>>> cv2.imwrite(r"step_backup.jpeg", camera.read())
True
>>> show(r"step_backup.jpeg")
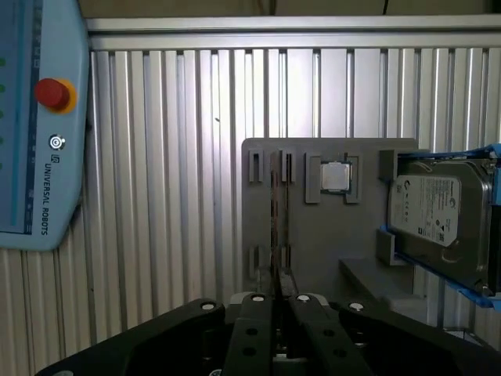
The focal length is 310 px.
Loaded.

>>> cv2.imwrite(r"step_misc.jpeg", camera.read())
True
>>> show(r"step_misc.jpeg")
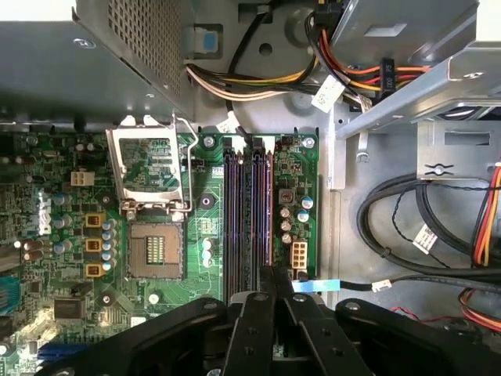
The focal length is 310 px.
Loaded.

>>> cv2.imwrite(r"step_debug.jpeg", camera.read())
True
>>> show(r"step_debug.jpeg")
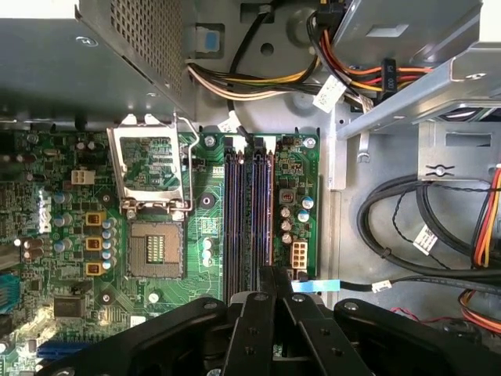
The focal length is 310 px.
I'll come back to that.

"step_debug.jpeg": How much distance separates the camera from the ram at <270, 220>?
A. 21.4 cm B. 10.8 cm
A. 21.4 cm
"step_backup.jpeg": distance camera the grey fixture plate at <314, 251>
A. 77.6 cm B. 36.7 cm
B. 36.7 cm
